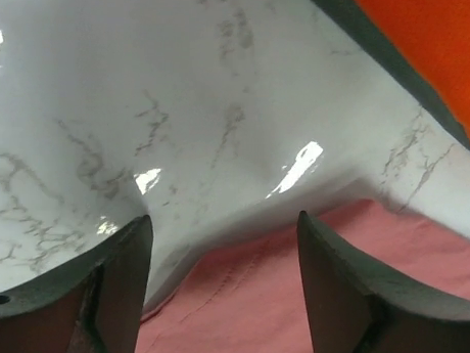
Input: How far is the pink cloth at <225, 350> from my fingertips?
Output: Something like 9.4 cm.
